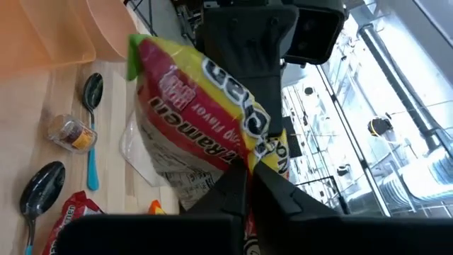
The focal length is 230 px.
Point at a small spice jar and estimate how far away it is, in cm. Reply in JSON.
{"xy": [69, 134], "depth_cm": 31.0}
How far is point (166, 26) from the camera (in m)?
3.90
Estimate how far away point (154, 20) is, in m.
3.42
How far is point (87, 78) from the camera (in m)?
0.42
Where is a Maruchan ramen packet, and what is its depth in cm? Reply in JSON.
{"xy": [203, 120], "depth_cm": 9.4}
